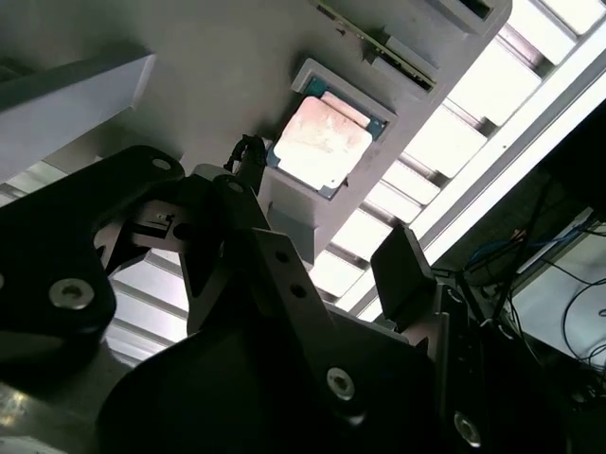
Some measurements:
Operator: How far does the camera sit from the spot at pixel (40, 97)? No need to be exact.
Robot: 5 inches
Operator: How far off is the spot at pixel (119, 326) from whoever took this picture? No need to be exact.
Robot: 12 inches
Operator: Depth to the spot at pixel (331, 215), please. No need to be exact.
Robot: 10 inches
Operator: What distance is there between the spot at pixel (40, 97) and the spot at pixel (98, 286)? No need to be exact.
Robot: 3 inches
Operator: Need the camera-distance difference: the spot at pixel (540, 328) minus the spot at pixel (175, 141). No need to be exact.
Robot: 42 inches
